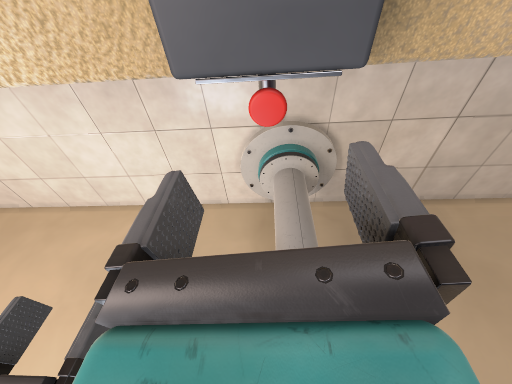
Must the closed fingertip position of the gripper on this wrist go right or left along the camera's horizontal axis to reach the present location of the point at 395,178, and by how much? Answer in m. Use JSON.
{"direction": "right", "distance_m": 0.051}

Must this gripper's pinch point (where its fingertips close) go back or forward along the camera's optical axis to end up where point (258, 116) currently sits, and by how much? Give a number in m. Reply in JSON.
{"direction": "forward", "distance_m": 0.068}

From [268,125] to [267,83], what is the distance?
1.43 inches

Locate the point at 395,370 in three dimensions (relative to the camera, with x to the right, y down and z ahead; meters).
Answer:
(0.028, 0.036, 0.042)

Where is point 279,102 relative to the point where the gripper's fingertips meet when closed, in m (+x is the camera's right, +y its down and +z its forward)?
(0.015, -0.074, 0.058)

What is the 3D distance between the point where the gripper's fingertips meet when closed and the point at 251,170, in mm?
1100

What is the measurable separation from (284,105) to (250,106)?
0.03m

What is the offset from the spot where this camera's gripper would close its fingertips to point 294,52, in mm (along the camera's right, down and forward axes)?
(23, -99, 29)

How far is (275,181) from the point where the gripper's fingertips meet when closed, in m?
0.95

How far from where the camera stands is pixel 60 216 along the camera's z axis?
1518 millimetres

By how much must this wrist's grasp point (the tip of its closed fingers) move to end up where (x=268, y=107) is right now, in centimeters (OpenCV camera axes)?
(0.6, -7.0, 6.2)

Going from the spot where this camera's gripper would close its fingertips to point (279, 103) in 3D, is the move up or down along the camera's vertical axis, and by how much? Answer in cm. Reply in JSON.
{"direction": "up", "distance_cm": 7.3}

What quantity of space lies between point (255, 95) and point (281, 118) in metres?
0.03

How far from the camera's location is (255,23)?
0.488 ft

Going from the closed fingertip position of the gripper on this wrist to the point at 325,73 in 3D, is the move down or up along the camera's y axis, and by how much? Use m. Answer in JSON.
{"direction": "up", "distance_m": 0.088}

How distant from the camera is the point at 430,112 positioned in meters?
1.00

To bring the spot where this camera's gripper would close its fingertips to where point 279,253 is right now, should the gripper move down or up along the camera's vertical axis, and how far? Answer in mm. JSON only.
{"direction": "down", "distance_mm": 26}

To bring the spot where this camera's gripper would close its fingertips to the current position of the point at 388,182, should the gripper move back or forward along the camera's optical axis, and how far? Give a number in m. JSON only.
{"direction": "back", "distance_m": 0.046}

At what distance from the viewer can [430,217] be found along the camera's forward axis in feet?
0.23

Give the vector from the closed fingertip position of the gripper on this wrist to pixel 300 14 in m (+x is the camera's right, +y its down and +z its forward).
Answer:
(0.025, -0.115, 0.014)
